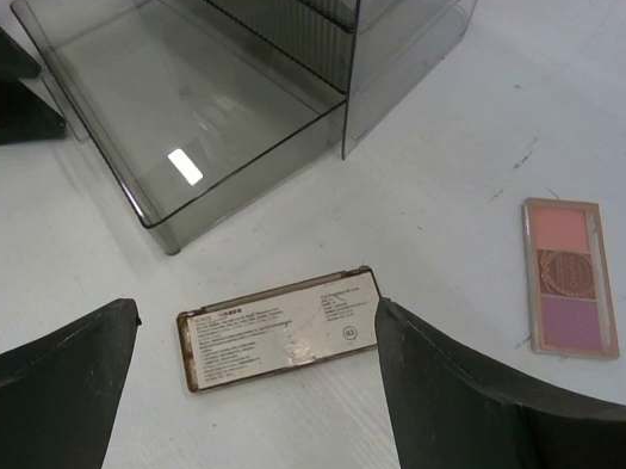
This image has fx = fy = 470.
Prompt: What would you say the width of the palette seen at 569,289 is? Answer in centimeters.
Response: 4.9 cm

